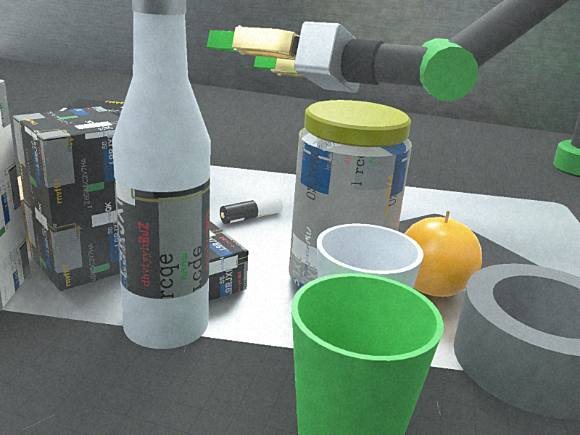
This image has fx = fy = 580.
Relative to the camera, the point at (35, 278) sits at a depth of 462 millimeters.
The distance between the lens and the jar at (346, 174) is 410 millimeters.
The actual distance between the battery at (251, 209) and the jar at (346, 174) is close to 189 millimeters.
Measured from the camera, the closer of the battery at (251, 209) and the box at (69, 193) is the box.
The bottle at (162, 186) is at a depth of 345 millimeters.
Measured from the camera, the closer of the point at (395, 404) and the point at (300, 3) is the point at (395, 404).
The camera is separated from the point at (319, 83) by 689 millimeters.
